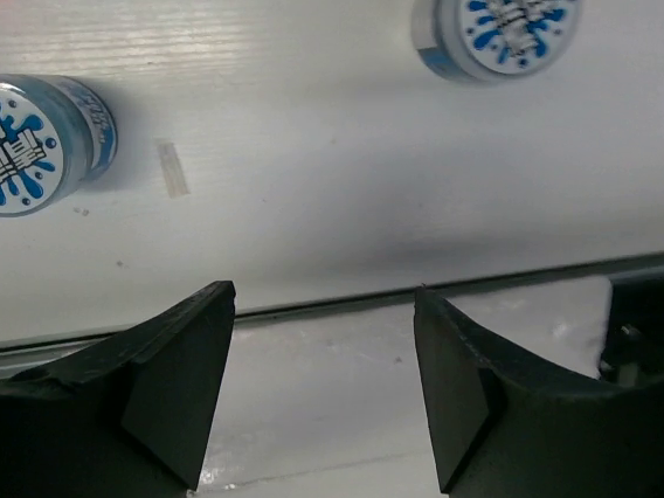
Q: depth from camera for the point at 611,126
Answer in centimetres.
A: 30.1 centimetres.
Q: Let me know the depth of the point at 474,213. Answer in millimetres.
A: 312 millimetres.
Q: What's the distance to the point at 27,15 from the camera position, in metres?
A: 0.246 metres.
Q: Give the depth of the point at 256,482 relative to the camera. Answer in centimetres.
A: 36.9 centimetres.
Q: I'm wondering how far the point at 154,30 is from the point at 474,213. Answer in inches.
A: 8.9 inches.
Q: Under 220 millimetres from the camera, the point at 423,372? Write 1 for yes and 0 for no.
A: 1
